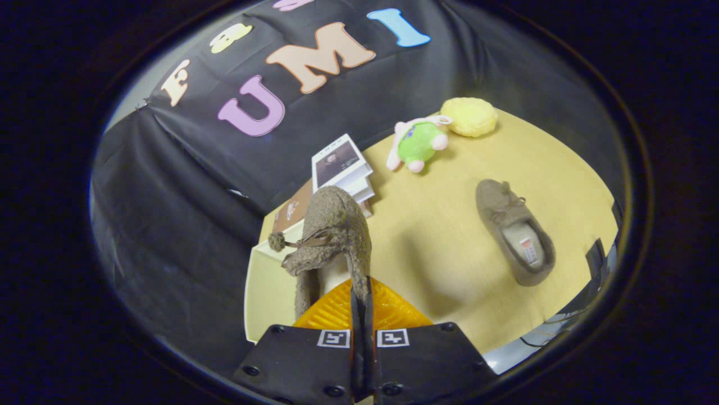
How much further from the camera does the green plush toy at column 418, row 144 appear to be than the table at column 438, row 265? In m, please.

Depth difference is 0.102 m.

For this photo, is point column 252, row 154 or point column 435, row 198 closer to the camera?

point column 435, row 198

distance camera the yellow cushion at column 469, row 117
In m, please.

0.382 m, roughly.

Depth of point column 226, row 136 from the viewer? In m, please.

I'd estimate 0.671 m.

What is the distance between the camera and the pale storage box at column 267, row 281? In m, please.

Close to 0.355 m.

